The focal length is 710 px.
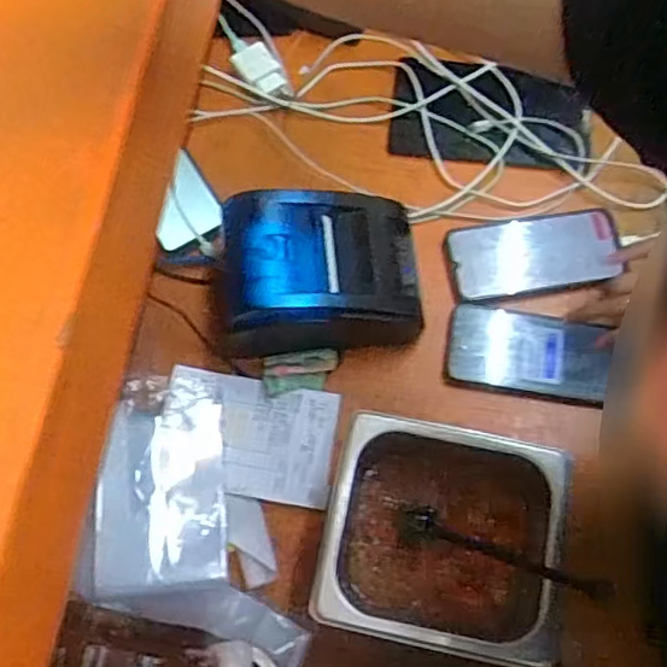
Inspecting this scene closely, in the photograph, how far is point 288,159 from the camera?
77.0 cm

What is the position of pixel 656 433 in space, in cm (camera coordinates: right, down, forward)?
(29.1, 9.0, 64.3)

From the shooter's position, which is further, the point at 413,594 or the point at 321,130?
the point at 321,130

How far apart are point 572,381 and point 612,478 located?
3.72 inches

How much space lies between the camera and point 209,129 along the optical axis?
2.562 feet

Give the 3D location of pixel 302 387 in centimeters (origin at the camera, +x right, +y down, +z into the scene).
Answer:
(-2.9, 5.0, 66.1)

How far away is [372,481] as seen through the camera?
1.968 feet

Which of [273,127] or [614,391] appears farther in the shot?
[273,127]

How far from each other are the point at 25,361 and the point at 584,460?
0.538m

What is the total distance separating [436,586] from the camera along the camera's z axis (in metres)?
0.576

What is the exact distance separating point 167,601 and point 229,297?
25.6 cm

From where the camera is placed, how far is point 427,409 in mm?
678

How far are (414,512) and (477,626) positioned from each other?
10.0 cm

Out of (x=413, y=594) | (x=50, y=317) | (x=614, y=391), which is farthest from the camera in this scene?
(x=614, y=391)

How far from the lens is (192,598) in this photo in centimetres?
59.0

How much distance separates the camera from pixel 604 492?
25.73 inches

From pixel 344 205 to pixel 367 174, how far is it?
117 millimetres

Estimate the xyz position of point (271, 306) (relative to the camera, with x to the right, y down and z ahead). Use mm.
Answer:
(-52, -22, 600)

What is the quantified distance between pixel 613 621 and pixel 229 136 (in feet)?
2.001

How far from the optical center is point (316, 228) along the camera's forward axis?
0.638 meters

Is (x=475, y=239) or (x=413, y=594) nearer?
(x=413, y=594)

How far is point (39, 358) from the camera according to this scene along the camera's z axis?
0.880ft

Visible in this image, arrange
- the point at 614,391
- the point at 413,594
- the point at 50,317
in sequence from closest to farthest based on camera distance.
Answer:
the point at 50,317, the point at 413,594, the point at 614,391
